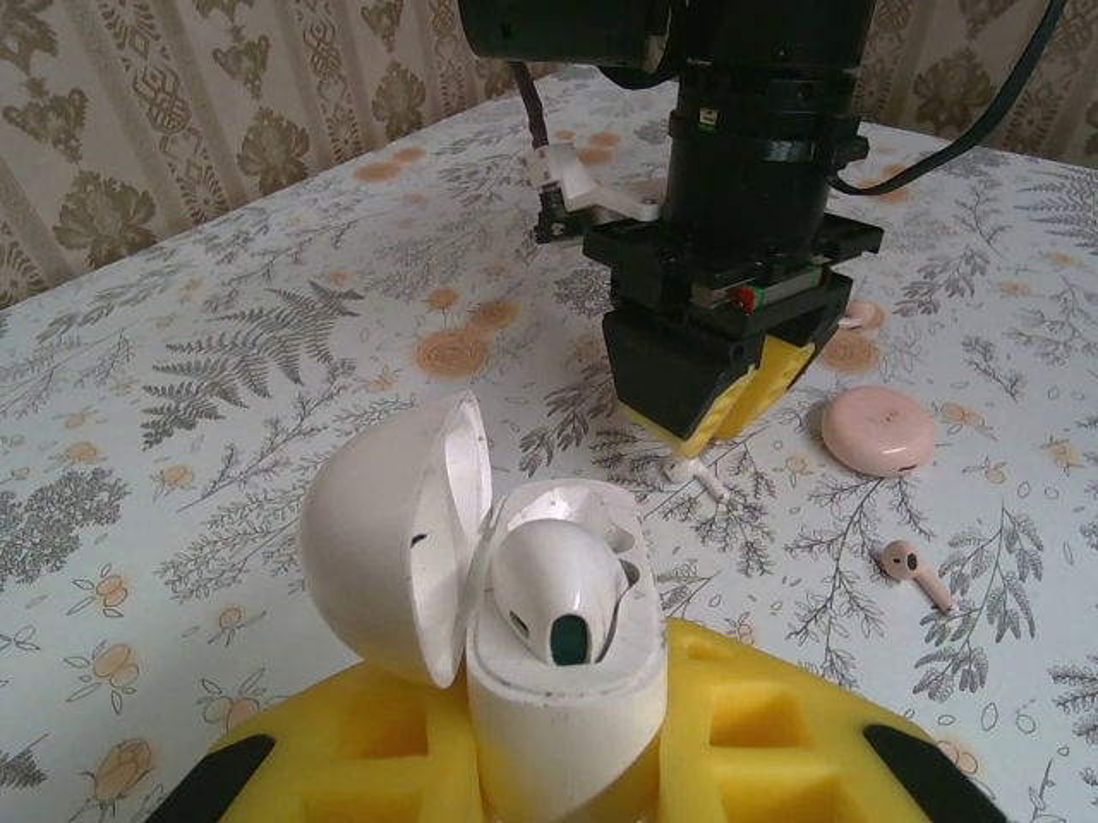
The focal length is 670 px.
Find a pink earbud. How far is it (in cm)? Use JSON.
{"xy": [901, 561], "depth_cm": 25.9}
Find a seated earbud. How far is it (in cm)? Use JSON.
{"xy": [558, 578], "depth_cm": 6.9}
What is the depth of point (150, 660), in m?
0.25
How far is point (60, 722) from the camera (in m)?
0.23
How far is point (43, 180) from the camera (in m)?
0.43
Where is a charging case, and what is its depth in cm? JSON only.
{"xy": [402, 523], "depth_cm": 6.9}
